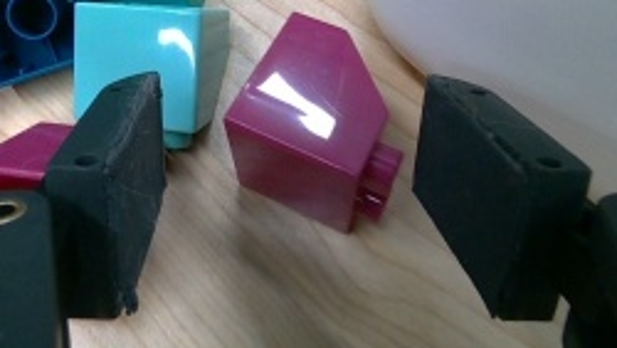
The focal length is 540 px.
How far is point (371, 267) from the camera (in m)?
0.119
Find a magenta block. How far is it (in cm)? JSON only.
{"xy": [304, 119], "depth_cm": 10.4}
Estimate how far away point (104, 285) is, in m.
0.073
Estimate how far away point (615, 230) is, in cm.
6.2
